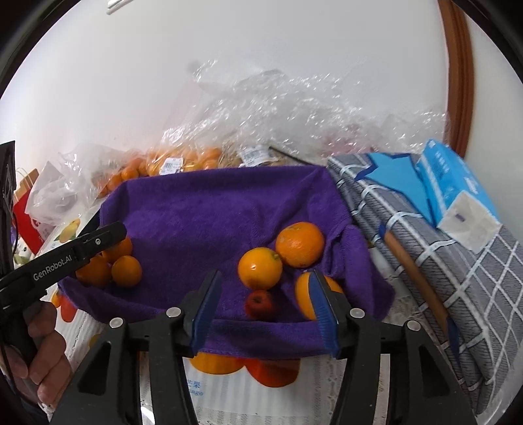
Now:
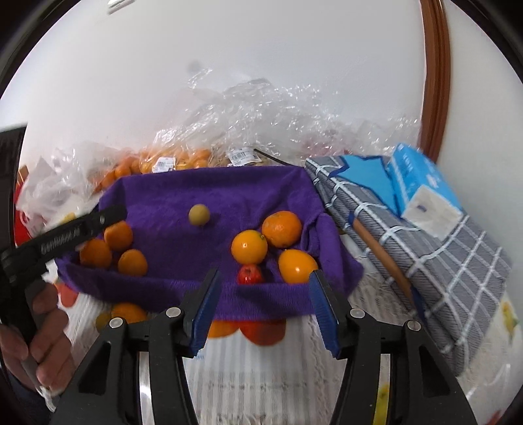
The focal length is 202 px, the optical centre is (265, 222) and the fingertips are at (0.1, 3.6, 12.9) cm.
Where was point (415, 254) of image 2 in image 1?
[456, 279]
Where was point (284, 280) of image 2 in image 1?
[300, 311]
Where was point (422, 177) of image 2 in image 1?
[460, 181]
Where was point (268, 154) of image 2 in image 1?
[285, 152]
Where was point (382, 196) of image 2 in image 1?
[415, 202]
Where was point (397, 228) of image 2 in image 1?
[436, 244]
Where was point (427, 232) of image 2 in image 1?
[462, 244]
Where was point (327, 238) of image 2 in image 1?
[355, 259]
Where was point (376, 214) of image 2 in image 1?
[413, 227]
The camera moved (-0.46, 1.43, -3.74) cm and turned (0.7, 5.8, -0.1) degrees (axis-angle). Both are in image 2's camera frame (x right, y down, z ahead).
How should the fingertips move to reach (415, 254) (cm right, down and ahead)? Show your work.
Match in image 1: (456, 279)
Lens distortion: too large to triangulate
Depth ≈ 14.3 cm
Right of the camera ≈ 13.5 cm
Down from the camera ≈ 2.9 cm
From the fingertips = (right, down, depth) − fingertips = (13.5, 2.9, 14.3) − (0.1, 3.6, 12.9) = (13.4, -0.7, 1.4) cm
Would the fingertips close on that exact spot? no
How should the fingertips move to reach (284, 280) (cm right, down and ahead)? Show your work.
Match in image 1: (300, 311)
Lens distortion: too large to triangulate
Depth ≈ 17.5 cm
Right of the camera ≈ 1.7 cm
Down from the camera ≈ 5.2 cm
From the fingertips = (right, down, depth) − fingertips = (1.7, 5.2, 17.5) − (0.1, 3.6, 12.9) = (1.6, 1.6, 4.6) cm
Would the fingertips close on that exact spot? no
